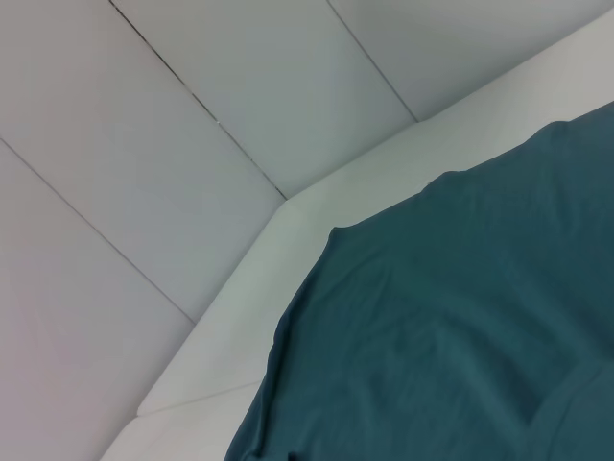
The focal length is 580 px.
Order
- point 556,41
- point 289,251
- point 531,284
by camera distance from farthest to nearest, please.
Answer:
1. point 289,251
2. point 556,41
3. point 531,284

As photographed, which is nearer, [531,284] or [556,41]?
[531,284]

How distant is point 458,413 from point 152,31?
1034 mm

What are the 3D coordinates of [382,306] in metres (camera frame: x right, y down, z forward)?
(0.076, 0.080, 0.628)

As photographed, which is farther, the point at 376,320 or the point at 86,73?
the point at 86,73

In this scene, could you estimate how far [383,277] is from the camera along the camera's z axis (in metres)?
0.680

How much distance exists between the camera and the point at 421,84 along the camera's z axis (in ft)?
3.352

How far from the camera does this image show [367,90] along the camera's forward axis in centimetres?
107.1

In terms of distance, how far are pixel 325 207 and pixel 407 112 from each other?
22.9 cm

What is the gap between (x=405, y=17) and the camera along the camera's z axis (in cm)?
96.1

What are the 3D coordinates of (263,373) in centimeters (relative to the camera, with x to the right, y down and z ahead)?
(-6.1, 17.3, 72.1)

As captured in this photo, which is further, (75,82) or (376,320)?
(75,82)

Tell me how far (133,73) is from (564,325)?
3.271ft

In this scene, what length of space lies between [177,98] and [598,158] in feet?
2.924

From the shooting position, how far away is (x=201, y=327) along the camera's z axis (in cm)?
105.2

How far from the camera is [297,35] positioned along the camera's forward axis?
106.4 cm

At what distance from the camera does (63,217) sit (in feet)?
3.244

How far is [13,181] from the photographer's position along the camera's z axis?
3.117 feet

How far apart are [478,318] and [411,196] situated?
33.7cm

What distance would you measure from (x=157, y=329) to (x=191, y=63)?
54.5cm

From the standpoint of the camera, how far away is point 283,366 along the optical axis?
27.12 inches

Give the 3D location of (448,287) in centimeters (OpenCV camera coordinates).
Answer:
(13.2, 5.3, 56.3)

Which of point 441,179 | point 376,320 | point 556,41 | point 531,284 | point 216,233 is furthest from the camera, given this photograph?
point 216,233
